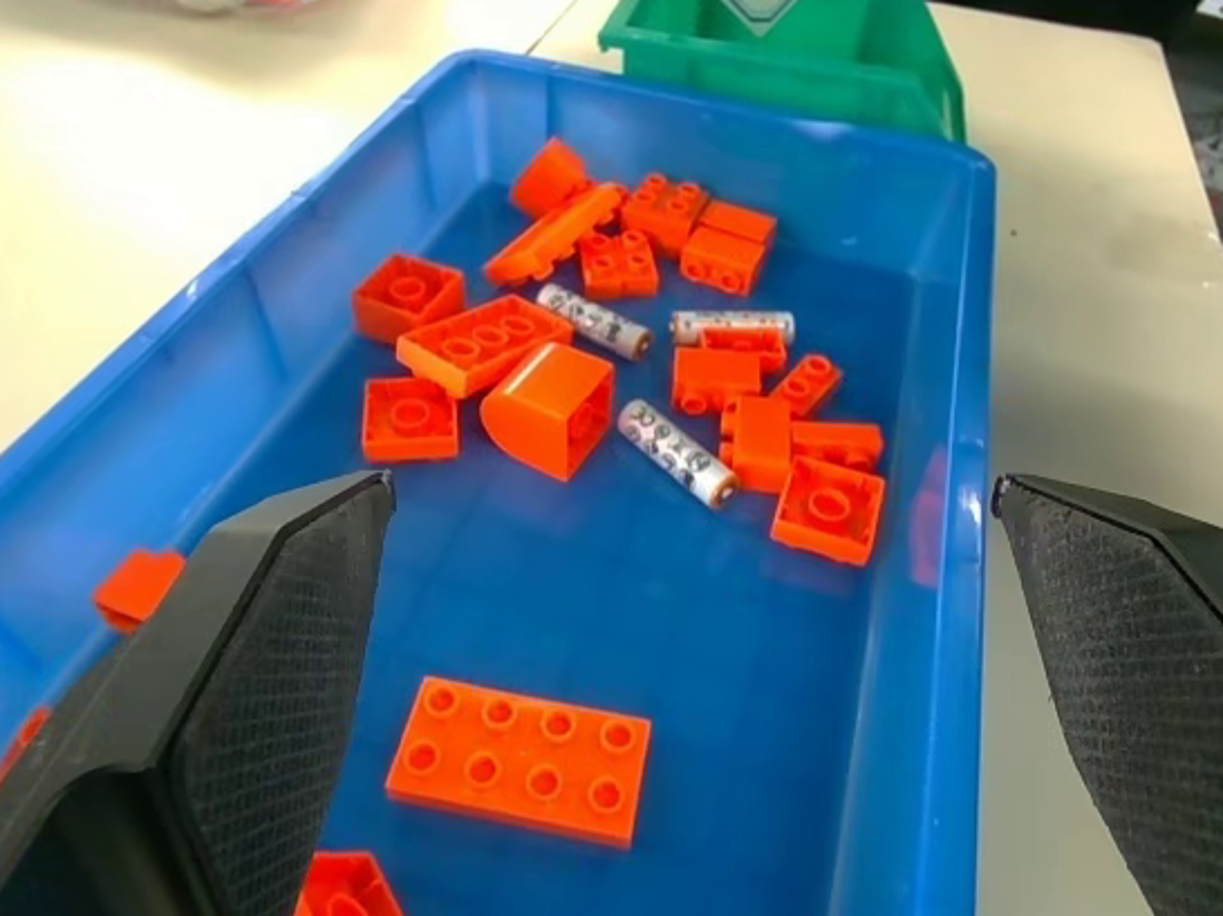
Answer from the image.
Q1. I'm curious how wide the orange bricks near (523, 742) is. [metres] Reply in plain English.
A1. It measures about 0.030 m.

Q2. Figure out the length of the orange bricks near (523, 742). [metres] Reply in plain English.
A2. My estimate is 0.059 m.

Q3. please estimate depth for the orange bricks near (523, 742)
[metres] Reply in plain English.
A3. Estimated at 0.215 m.

